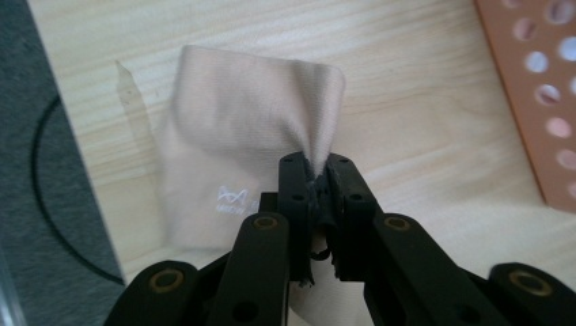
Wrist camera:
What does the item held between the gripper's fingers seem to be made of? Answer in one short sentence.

It seems to be made of soft fabric.

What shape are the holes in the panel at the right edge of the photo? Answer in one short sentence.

The holes are round.

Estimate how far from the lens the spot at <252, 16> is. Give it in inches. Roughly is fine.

6

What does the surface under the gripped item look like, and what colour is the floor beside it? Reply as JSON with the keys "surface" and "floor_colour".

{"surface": "light wood-grain tabletop", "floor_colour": "blue-grey"}

